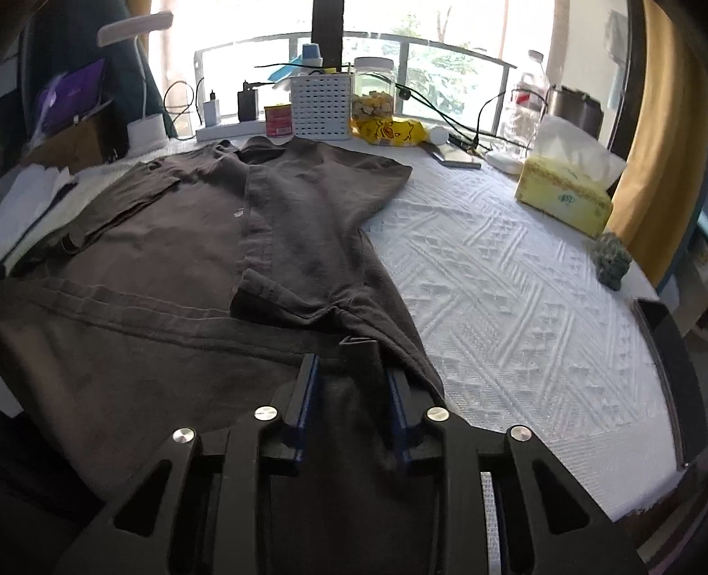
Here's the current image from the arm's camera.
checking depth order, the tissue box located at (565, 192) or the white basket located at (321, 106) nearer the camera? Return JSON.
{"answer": "tissue box"}
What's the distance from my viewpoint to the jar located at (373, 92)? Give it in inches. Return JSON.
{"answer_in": 14.1}
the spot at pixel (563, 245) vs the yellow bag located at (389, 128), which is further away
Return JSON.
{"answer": "yellow bag located at (389, 128)"}
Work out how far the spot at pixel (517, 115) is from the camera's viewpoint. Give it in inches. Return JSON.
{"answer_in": 14.0}
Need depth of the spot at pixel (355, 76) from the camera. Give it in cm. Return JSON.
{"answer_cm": 34.2}
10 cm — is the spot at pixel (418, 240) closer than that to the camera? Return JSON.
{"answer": false}
